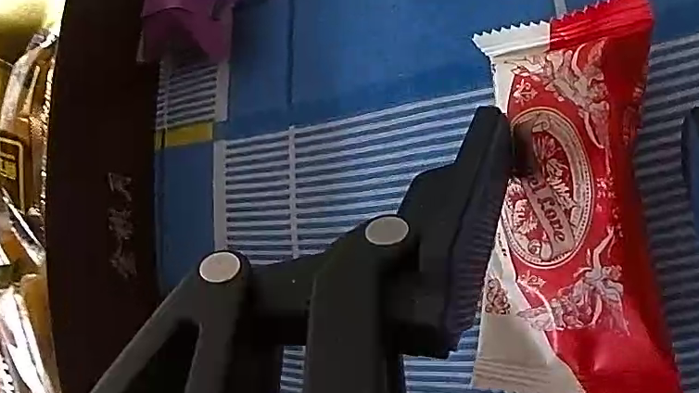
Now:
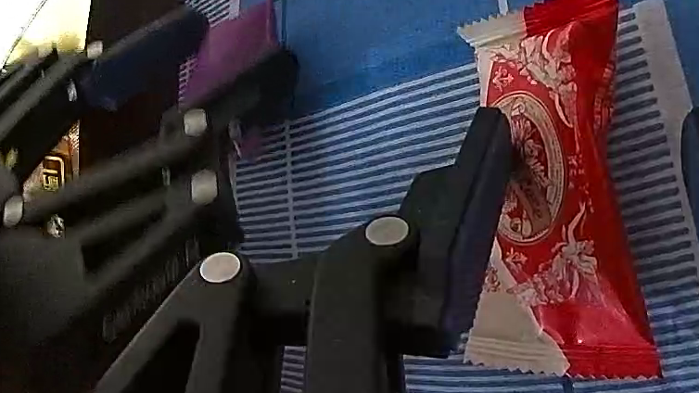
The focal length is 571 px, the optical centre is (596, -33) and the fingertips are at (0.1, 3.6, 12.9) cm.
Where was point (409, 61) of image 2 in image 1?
[446, 74]
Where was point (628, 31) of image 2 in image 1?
out of view
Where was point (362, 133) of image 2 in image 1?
[388, 149]
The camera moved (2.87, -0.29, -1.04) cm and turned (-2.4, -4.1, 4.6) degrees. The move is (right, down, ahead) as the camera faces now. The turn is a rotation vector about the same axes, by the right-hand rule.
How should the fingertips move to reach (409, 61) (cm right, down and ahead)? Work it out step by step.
In image 1: (446, 74)
Lens distortion: small
Corrected for the turn = (446, 74) rotated by (2.4, 4.1, -4.6) degrees = (498, 58)
Parallax in x = 498 − 409 = 89 px
Pixels from centre = 498 − 596 = -98 px
Depth = (focal length × move right − pixels from centre × move ahead) ÷ parallax = (571 × 2.87 − (-98) × (-1.04)) ÷ 89 = (1638.77 − 101.92) ÷ 89 = 1536.85 ÷ 89 = 17.3 cm
Right of the camera ≈ -6.0 cm
Down from the camera ≈ 3.0 cm
Offset = (right, down, depth) − fingertips = (-6.0, 3.0, 17.3) − (0.1, 3.6, 12.9) = (-6.1, -0.6, 4.4) cm
Between the fingers? no
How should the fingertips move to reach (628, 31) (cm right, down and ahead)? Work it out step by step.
In image 1: out of view, so can't triangulate
Depth ≈ 14.2 cm
Right of the camera = (x − centre x) × depth ÷ focal length = (628 − 596) × 14.2 ÷ 571 = 0.8 cm
Down from the camera = (y − centre y) × depth ÷ focal length = (31 − (-33)) × 14.2 ÷ 571 = 1.6 cm
Offset = (right, down, depth) − fingertips = (0.8, 1.6, 14.2) − (0.1, 3.6, 12.9) = (0.7, -2.0, 1.3) cm
Between the fingers? no
